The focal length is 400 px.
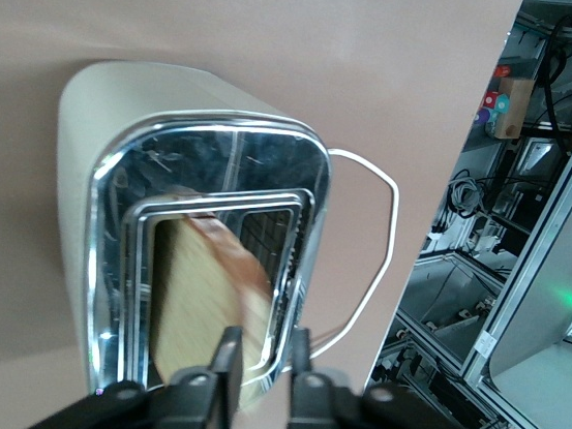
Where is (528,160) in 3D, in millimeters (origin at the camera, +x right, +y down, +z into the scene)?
(1262, -280, 2036)

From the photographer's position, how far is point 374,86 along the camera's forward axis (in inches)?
18.92

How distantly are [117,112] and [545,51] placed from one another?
199.4 cm

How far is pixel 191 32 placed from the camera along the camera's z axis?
1.144 ft

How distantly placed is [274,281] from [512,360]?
1.45 metres

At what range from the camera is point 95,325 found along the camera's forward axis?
229mm

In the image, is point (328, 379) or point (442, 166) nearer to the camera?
point (328, 379)

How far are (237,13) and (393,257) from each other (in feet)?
1.52

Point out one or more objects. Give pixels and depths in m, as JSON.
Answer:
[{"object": "brown crust", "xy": [234, 250], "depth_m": 0.209}]

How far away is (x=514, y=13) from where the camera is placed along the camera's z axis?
1.786 feet

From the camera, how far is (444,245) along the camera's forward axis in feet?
6.79

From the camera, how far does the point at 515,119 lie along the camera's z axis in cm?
165.5

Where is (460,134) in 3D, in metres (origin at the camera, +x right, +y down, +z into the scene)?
(0.273, -0.124, 0.613)

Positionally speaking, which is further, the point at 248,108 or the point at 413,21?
the point at 413,21

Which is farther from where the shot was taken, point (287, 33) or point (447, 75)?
point (447, 75)

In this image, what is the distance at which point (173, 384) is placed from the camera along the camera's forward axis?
0.394 ft

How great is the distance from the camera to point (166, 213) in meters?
0.21

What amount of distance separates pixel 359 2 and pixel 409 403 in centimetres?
41.9
